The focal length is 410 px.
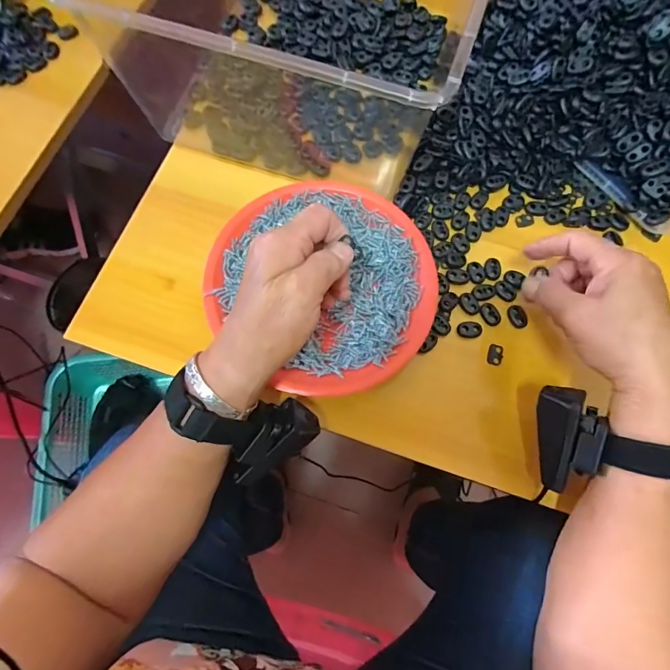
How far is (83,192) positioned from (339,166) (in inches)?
29.53

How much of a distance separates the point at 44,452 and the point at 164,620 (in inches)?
21.64

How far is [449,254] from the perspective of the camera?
1.262ft

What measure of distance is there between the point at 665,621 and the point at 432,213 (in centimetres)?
34.1

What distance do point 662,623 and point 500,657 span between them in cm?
12.6

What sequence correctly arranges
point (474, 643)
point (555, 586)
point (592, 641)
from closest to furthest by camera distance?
point (592, 641), point (555, 586), point (474, 643)

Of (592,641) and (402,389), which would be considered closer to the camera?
(592,641)

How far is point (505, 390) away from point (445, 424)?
0.060 metres

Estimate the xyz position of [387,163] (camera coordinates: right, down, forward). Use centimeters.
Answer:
(5.4, -17.3, 41.5)

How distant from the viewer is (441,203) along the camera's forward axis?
399 millimetres

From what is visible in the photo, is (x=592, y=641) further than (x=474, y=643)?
No

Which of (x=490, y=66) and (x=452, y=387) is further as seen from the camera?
(x=490, y=66)

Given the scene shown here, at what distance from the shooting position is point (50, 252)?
891 millimetres

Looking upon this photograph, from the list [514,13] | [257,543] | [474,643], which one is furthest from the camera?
[257,543]

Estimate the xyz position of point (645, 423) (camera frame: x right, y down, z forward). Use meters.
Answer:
(0.192, 0.055, 0.255)

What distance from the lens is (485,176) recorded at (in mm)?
397

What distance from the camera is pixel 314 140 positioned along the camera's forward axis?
16.38 inches

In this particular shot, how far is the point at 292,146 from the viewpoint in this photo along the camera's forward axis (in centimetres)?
41.1

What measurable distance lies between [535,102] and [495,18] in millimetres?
96

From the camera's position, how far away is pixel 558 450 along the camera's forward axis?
0.926 feet

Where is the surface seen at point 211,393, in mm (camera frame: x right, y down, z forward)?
(-76, 36, 255)

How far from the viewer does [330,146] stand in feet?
1.364

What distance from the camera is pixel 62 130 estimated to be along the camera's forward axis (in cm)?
43.3
